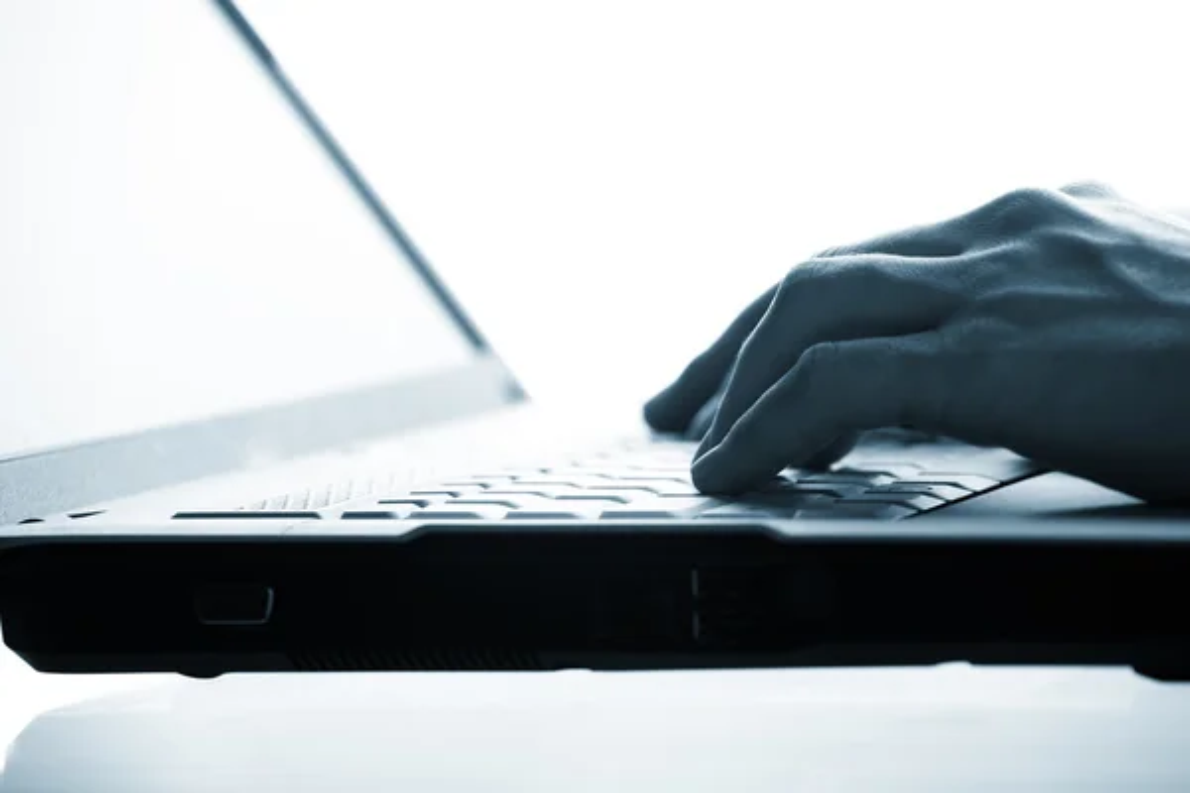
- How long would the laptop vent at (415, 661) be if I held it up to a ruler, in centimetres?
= 5.5
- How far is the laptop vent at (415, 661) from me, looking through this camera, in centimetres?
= 40.6
